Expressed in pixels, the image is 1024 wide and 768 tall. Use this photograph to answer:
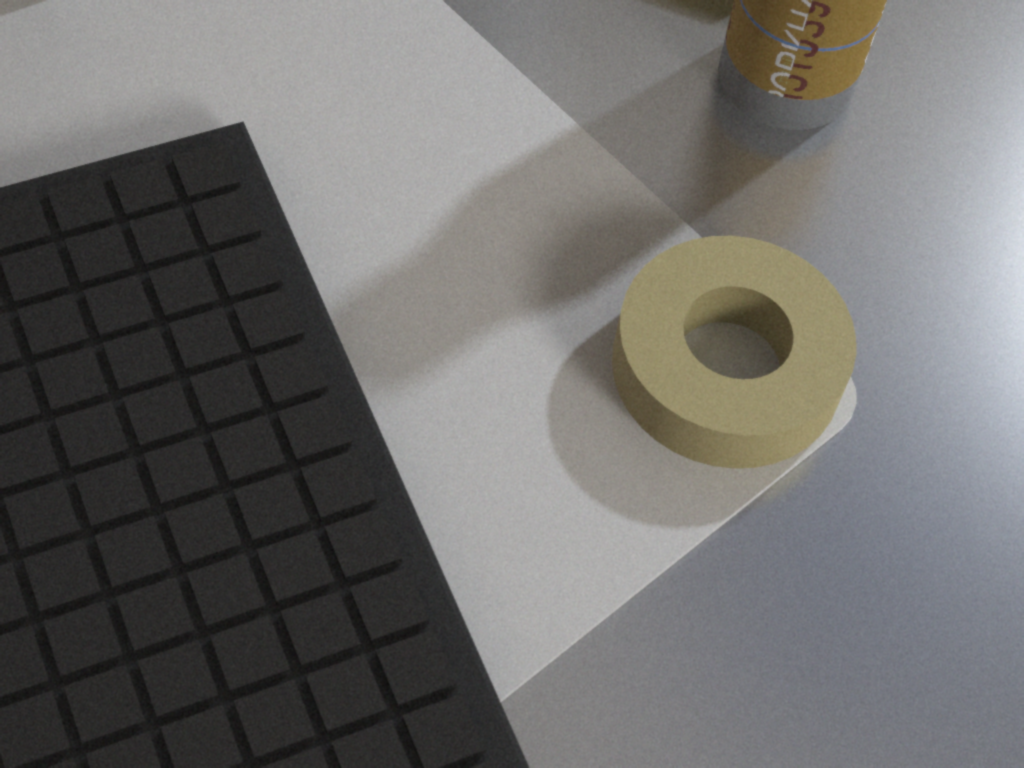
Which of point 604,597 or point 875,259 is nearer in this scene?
point 604,597

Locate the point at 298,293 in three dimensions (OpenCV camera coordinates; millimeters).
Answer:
(-62, -26, 533)

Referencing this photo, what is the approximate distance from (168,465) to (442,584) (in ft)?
0.265

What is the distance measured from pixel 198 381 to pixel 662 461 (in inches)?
5.24

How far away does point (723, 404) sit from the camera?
1.698 ft

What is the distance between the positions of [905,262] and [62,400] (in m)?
0.259

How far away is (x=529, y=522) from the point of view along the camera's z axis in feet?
1.690

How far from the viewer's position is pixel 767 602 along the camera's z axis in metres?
0.510

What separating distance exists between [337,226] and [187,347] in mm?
71

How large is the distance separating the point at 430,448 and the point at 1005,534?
16.6 centimetres

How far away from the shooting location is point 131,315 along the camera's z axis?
521 mm

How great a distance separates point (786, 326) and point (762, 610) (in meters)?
0.085

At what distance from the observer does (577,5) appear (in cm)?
62.2

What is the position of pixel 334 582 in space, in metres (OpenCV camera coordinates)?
(-0.046, 0.052, 0.483)

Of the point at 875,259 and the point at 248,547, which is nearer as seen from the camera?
the point at 248,547

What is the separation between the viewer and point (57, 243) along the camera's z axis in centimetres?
53.6

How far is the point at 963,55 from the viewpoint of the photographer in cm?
62.3

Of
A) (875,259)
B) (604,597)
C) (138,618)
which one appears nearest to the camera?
(138,618)

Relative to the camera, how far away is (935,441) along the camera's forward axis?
21.33 inches

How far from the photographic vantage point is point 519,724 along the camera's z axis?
48.6 centimetres

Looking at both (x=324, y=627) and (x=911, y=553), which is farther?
(x=911, y=553)

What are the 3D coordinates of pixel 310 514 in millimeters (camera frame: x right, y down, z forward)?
(-54, 35, 496)

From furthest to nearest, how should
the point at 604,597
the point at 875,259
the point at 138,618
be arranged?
1. the point at 875,259
2. the point at 604,597
3. the point at 138,618
